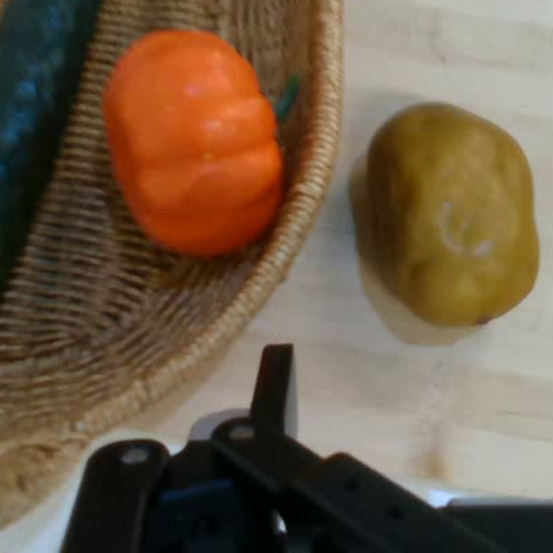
<question>With x growing to the right, is centre_x minus the brown potato's x greater than zero?</question>
<answer>No</answer>
<question>Does the brown potato lie within pixel columns 0 to width / 2?</question>
<answer>No</answer>
